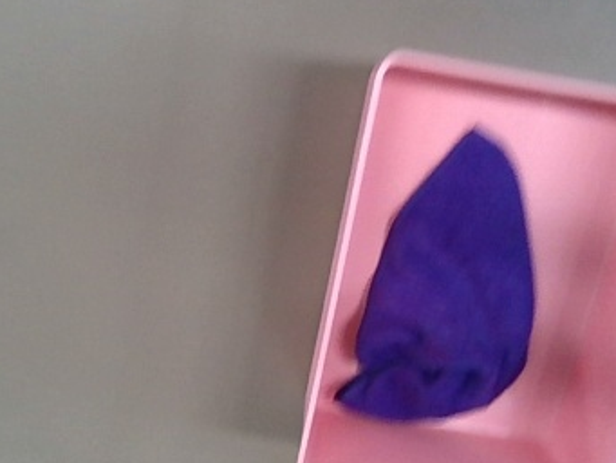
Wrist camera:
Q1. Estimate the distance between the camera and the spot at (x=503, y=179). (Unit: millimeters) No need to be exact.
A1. 563 mm

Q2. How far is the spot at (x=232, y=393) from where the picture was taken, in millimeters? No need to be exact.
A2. 618 mm

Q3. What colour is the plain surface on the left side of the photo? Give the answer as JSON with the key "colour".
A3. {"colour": "grey"}

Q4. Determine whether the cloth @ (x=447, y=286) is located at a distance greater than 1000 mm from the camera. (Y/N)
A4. N

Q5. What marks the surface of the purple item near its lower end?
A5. Creases and folds

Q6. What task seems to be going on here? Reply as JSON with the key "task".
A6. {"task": "putting a cloth into a box or taking it out"}

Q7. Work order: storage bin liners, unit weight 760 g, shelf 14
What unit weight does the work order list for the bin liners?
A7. The work order lists a unit weight of 760 g.

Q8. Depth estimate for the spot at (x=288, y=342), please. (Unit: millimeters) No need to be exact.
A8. 607 mm

